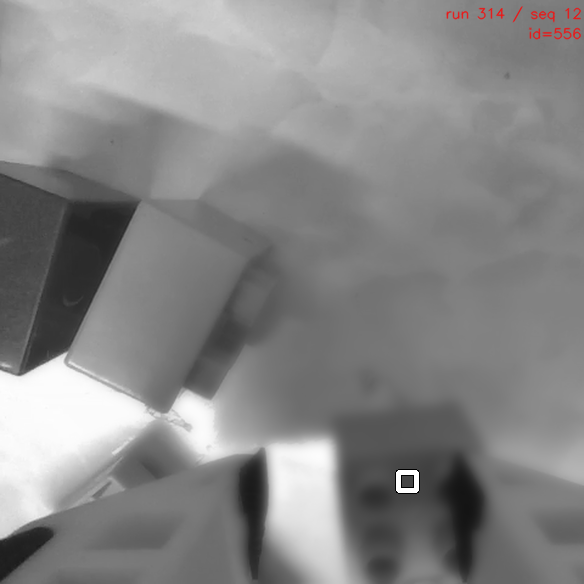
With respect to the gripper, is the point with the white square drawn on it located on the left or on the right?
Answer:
To grasp the point with the white square drawn on it, the jaws have to slide right.
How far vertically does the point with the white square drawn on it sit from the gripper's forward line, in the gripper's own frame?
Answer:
In the wrist camera image, the vertical offset of the point with the white square drawn on it from the gripper's pointing line is 0.6 cm down.
